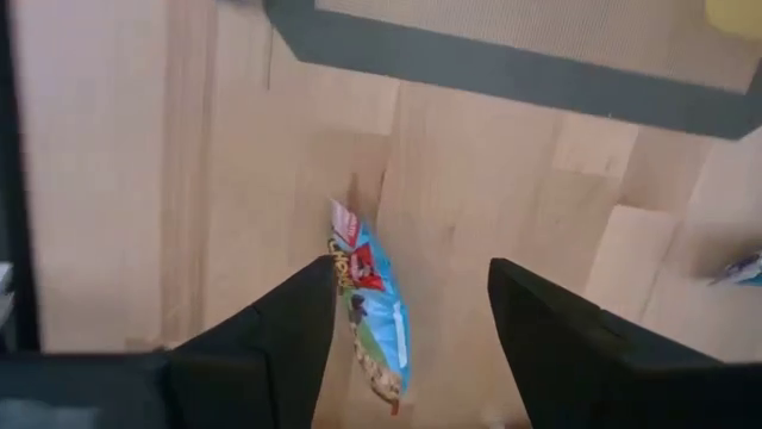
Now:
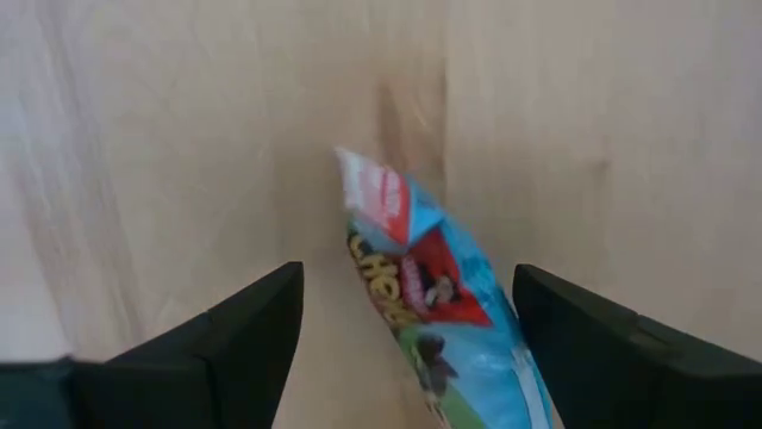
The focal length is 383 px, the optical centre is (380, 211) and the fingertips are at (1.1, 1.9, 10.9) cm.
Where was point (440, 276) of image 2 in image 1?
[366, 264]
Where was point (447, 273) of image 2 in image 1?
[369, 263]
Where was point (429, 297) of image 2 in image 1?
[360, 273]
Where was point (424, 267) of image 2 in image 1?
[360, 260]
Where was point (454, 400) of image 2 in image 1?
[363, 327]
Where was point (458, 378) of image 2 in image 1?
[367, 316]
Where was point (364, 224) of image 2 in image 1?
[337, 236]
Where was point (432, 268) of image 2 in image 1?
[363, 261]
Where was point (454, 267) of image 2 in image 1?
[372, 261]
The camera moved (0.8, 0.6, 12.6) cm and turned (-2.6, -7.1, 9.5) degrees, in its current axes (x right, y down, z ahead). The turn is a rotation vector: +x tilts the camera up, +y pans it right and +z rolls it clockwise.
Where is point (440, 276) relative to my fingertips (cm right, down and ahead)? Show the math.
Match in image 1: (366, 264)
Lens distortion: small, but the parallax is too slight for a reliable depth
Depth by eye ≈ 10.2 cm
Right of the camera = (x - centre x) × depth / focal length = (440 - 380) × 10.2 / 383 = 1.6 cm
Down from the camera = (y - centre y) × depth / focal length = (276 - 211) × 10.2 / 383 = 1.7 cm
Offset = (right, down, depth) - fingertips = (1.6, 1.7, 10.2) - (1.1, 1.9, 10.9) = (0.5, -0.2, -0.7) cm
Between the fingers? yes
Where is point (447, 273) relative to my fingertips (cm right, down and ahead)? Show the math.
Match in image 1: (369, 263)
Lens distortion: small, but the parallax is too slight for a reliable depth
Depth by eye ≈ 10.2 cm
Right of the camera = (x - centre x) × depth / focal length = (447 - 380) × 10.2 / 383 = 1.8 cm
Down from the camera = (y - centre y) × depth / focal length = (273 - 211) × 10.2 / 383 = 1.7 cm
Offset = (right, down, depth) - fingertips = (1.8, 1.7, 10.2) - (1.1, 1.9, 10.9) = (0.7, -0.2, -0.7) cm
Between the fingers? yes
